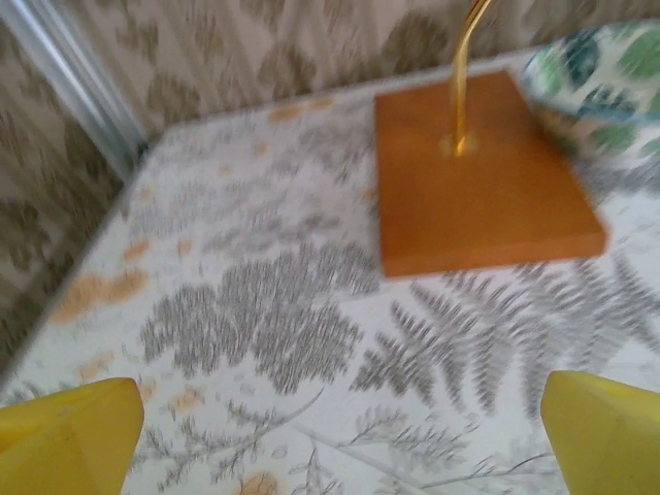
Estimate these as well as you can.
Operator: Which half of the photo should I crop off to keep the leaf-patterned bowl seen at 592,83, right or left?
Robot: Left
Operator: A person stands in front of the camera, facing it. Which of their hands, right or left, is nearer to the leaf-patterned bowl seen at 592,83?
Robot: Left
